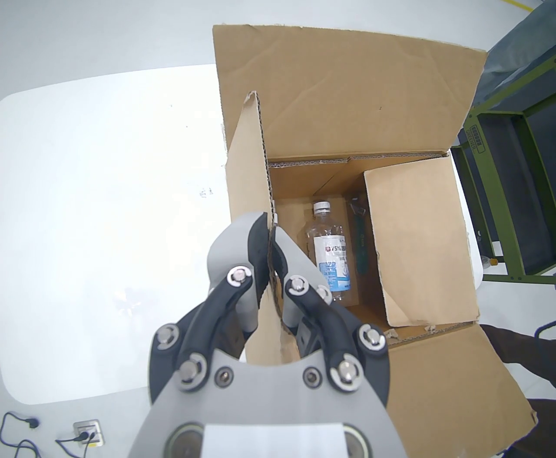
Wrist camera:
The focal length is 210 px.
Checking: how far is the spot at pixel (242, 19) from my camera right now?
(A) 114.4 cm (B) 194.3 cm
(A)
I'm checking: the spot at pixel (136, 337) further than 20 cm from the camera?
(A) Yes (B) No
(A)
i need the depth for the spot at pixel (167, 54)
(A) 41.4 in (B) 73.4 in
(A)
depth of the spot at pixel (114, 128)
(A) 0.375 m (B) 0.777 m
(A)
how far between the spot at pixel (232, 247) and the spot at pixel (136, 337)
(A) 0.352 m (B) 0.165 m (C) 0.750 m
(A)
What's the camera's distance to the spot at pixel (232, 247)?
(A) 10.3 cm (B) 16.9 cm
(A)
